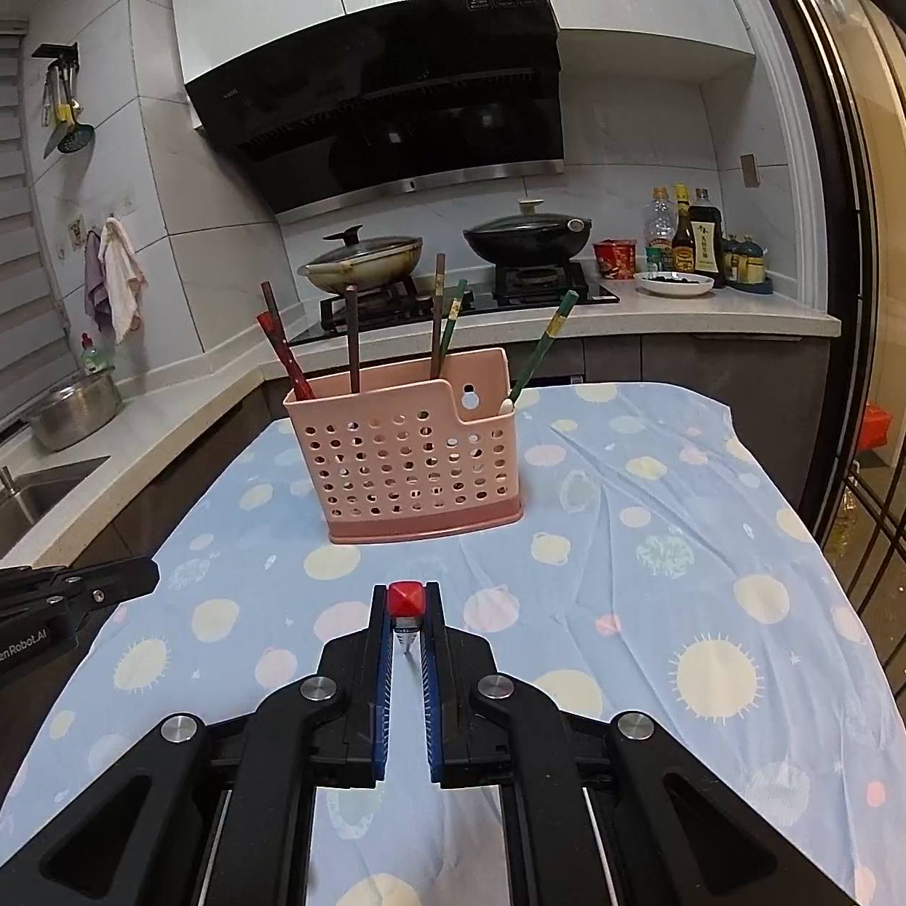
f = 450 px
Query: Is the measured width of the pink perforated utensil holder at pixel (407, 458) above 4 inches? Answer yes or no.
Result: yes
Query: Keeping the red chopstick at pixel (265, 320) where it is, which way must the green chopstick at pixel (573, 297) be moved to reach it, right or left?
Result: left
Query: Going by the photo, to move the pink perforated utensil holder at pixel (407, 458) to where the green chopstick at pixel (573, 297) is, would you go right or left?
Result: right
